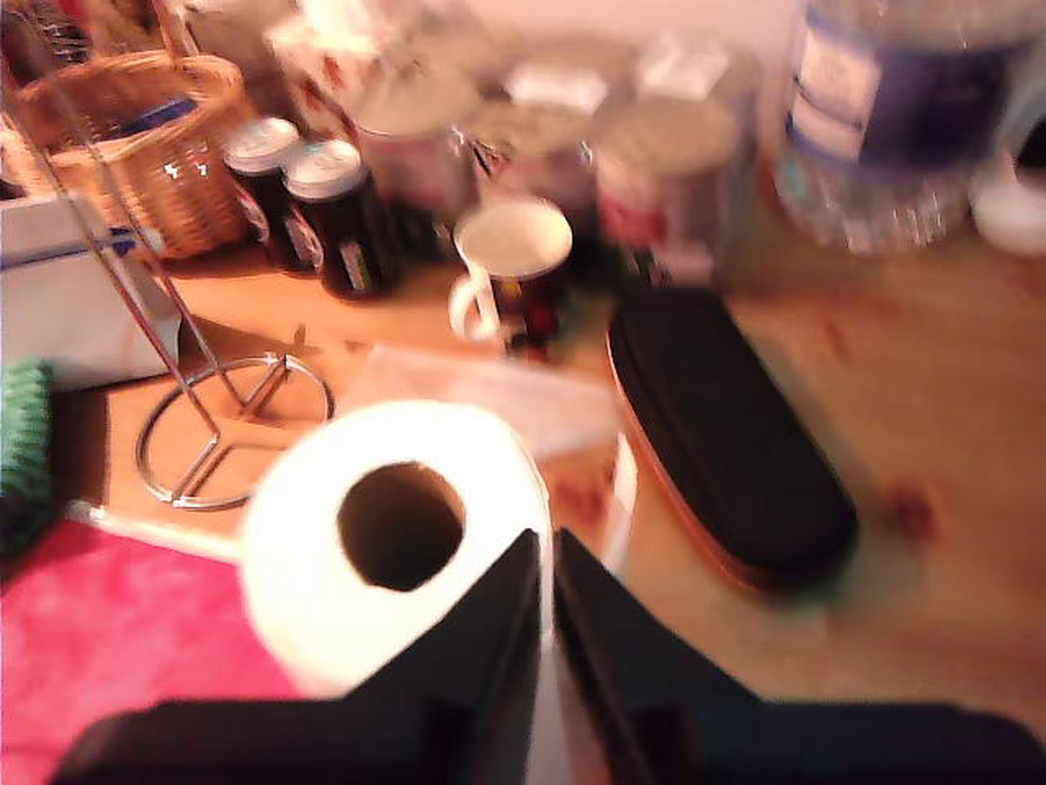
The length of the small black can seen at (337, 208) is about 12.2 cm.
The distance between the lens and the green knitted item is 47.6 cm.
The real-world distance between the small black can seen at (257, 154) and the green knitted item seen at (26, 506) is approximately 29.5 cm.
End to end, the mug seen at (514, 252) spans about 10.7 cm.
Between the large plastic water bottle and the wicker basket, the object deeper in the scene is the wicker basket.
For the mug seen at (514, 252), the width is 6.7 cm.
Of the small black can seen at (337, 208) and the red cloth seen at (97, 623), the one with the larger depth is the small black can.
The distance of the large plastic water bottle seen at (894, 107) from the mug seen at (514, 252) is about 28.2 cm.
